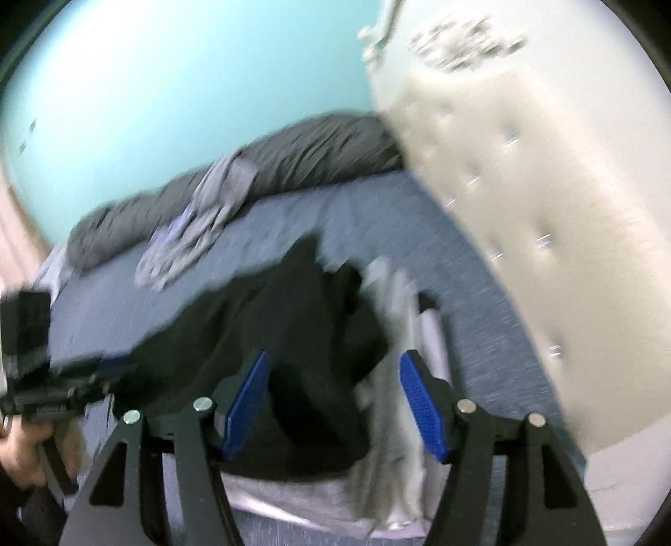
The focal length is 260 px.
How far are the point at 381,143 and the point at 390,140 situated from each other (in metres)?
0.033

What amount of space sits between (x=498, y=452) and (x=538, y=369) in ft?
0.949

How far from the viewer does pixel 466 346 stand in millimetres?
312

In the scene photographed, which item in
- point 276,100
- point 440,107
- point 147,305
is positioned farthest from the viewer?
point 276,100

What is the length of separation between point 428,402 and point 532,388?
0.921 feet

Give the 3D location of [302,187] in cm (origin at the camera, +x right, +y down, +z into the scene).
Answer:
(-10.6, -32.6, 81.5)

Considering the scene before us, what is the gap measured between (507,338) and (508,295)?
0.082m

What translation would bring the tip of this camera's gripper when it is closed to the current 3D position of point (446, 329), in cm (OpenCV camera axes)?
(15.8, 2.7, 21.0)

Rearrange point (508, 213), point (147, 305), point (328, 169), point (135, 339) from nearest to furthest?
1. point (508, 213)
2. point (135, 339)
3. point (147, 305)
4. point (328, 169)

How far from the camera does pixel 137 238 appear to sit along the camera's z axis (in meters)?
0.893

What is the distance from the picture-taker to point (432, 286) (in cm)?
40.6

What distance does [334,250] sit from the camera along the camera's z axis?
1.842 ft

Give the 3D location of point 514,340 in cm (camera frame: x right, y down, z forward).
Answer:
(24.8, 7.6, 28.5)

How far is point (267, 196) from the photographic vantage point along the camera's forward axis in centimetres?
84.0

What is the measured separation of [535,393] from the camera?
223mm

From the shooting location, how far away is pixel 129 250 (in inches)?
36.36

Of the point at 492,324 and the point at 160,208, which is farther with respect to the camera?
the point at 160,208

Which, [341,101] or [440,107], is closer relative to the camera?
[440,107]

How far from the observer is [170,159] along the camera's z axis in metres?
0.992

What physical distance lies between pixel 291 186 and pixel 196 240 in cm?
36.6

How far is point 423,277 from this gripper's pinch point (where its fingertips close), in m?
0.337

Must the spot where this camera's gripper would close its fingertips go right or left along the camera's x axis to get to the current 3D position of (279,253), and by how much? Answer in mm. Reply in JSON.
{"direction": "left", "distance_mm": 136}

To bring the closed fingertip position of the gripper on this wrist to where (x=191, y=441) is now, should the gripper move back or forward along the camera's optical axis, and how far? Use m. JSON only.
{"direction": "back", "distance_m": 0.075}

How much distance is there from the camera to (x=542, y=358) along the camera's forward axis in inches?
9.81

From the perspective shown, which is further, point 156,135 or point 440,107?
point 156,135

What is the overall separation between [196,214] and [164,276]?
0.865ft

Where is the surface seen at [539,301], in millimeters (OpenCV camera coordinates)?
(274, 22, 262)
